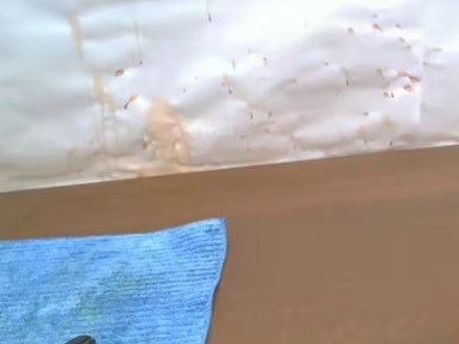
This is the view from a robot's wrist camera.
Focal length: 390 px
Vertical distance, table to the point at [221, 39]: 18.4cm
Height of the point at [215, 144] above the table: 3.9cm
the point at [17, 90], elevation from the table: 14.6cm
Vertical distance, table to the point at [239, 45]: 17.4cm
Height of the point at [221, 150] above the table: 2.8cm
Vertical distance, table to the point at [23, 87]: 14.9cm
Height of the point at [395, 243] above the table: 0.0cm
